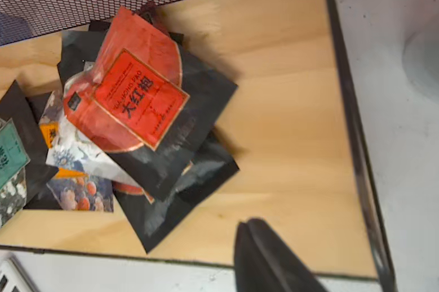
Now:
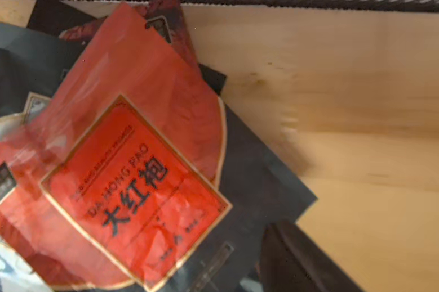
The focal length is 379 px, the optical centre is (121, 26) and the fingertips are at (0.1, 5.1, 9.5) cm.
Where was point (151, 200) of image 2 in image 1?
[145, 97]
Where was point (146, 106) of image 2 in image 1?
[137, 51]
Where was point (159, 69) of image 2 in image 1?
[142, 32]
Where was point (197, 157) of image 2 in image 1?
[167, 73]
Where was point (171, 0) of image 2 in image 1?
[150, 3]
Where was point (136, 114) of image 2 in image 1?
[132, 56]
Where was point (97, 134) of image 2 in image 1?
[114, 68]
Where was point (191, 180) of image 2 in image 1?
[166, 85]
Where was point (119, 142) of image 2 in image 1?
[126, 71]
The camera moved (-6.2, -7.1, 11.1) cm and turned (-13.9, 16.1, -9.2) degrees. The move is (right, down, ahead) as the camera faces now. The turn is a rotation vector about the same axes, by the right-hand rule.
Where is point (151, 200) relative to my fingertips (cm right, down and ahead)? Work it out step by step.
In image 1: (145, 97)
Lens distortion: small
With the camera's turn undone = (145, 97) rotated by (13.9, -16.1, 9.2) degrees = (33, -1)
Shift in y = -1 - 200 = -201 px
Pixels from centre = -1 - 26 = -27 px
Depth = (focal length * move down - pixels from centre * move ahead) / shift = (379 * (-7.1) - (-27) * 11.1) / (-201) = (-2690.9 - (-299.7)) / (-201) = -2391.2 / (-201) = 11.9 cm
Right of the camera ~ 0.9 cm
Down from the camera ~ 5.1 cm
From the fingertips = (right, down, depth) - fingertips = (0.9, 5.1, 11.9) - (0.1, 5.1, 9.5) = (0.8, 0.0, 2.4) cm
Between the fingers? no
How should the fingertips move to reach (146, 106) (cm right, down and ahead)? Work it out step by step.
In image 1: (137, 51)
Lens distortion: small
With the camera's turn undone = (137, 51) rotated by (13.9, -16.1, 9.2) degrees = (31, -49)
Shift in y = -49 - 106 = -155 px
Pixels from centre = -49 - 26 = -75 px
Depth = (focal length * move down - pixels from centre * move ahead) / shift = (379 * (-7.1) - (-75) * 11.1) / (-155) = (-2690.9 - (-832.5)) / (-155) = -1858.4 / (-155) = 12.0 cm
Right of the camera ~ 0.8 cm
Down from the camera ~ 2.3 cm
From the fingertips = (right, down, depth) - fingertips = (0.8, 2.3, 12.0) - (0.1, 5.1, 9.5) = (0.7, -2.8, 2.5) cm
Between the fingers? no
